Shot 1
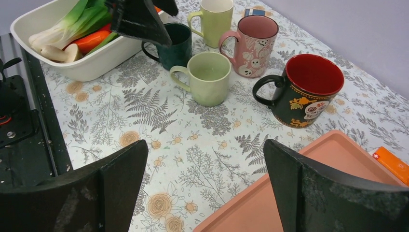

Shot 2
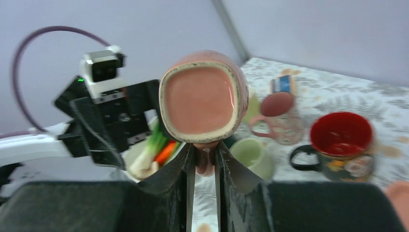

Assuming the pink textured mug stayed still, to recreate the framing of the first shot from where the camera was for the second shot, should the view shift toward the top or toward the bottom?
toward the bottom
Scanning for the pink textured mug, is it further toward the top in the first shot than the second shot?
yes
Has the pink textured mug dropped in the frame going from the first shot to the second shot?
yes
